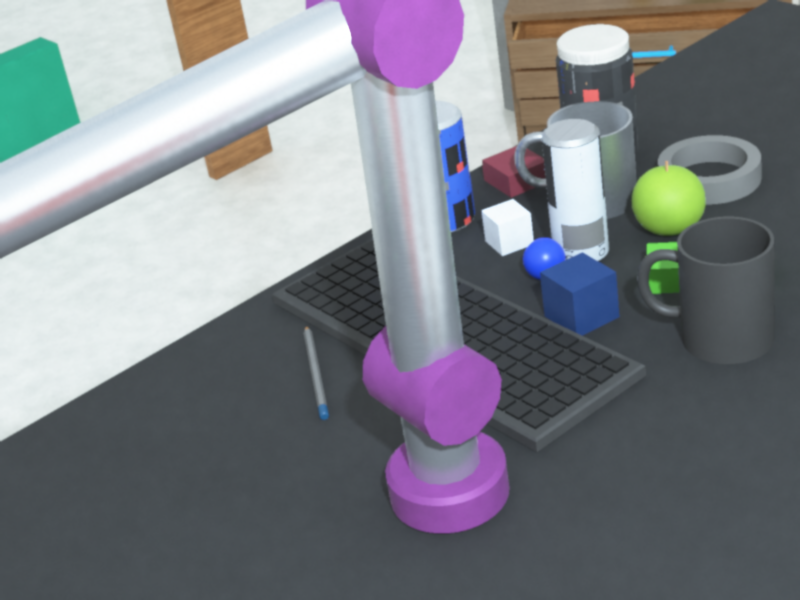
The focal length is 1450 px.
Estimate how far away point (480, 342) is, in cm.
127.2
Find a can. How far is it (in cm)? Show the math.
Location: (576, 187)
Opposite edges: (569, 119), (581, 251)
Size in pixels = √((581 - 569)² + (251 - 119)²) = 133 px
Real size ≈ 12.5 cm
Distance from the camera = focal length × real size / size in pixels = 1450 × 12.5 / 133 = 136.3 cm
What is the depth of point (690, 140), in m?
1.509
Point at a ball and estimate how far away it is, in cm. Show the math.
Location: (542, 256)
Opposite edges: (526, 268), (558, 243)
Size in pixels = √((558 - 526)² + (268 - 243)²) = 41 px
Real size ≈ 3.8 cm
Distance from the camera = focal length × real size / size in pixels = 1450 × 3.8 / 41 = 134.4 cm
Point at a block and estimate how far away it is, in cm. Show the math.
Location: (507, 227)
Opposite edges: (499, 204), (516, 250)
Size in pixels = √((516 - 499)² + (250 - 204)²) = 49 px
Real size ≈ 4.8 cm
Distance from the camera = focal length × real size / size in pixels = 1450 × 4.8 / 49 = 142.0 cm
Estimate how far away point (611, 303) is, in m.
1.286
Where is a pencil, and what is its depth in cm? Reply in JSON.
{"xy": [316, 374], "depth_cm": 127.9}
